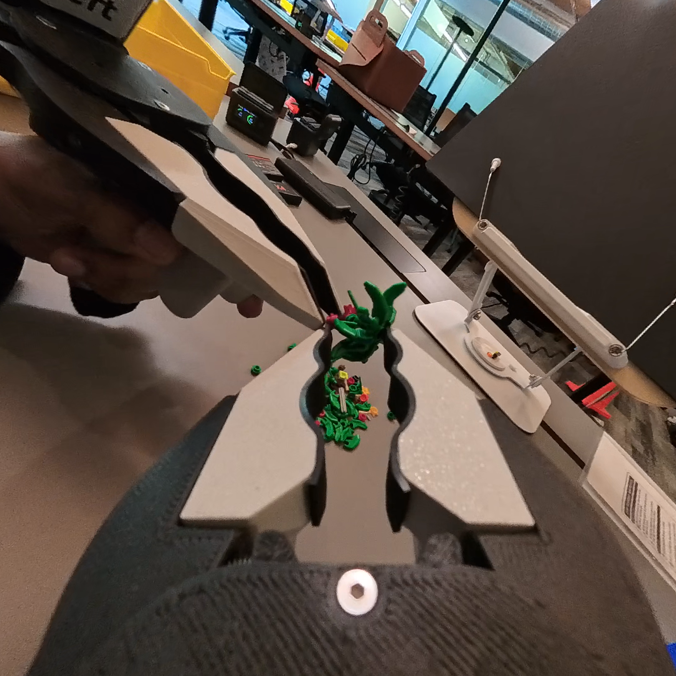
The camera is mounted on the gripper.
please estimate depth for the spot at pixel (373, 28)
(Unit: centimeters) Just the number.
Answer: 194.7
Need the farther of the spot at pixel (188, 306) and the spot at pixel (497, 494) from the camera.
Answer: spot at pixel (188, 306)
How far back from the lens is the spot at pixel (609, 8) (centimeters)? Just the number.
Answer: 38.7
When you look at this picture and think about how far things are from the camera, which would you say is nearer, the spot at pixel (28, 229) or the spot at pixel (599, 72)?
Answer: spot at pixel (28, 229)
